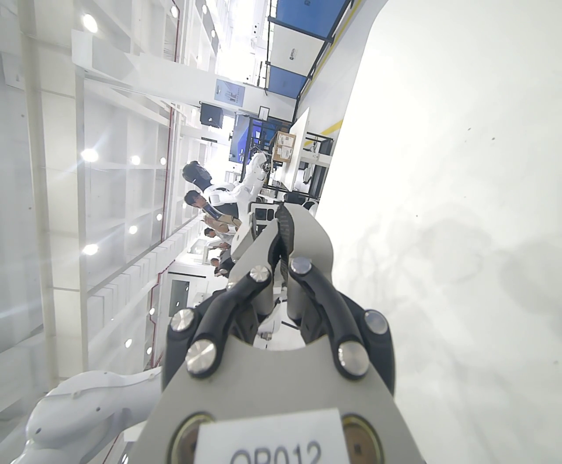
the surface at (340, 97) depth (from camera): 2.613 meters
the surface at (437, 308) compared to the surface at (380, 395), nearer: The surface at (380, 395)
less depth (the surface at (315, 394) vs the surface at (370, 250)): The surface at (315, 394)
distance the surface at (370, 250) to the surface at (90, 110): 4.704 meters
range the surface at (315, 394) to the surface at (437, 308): 0.191 meters
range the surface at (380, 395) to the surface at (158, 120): 5.584 meters
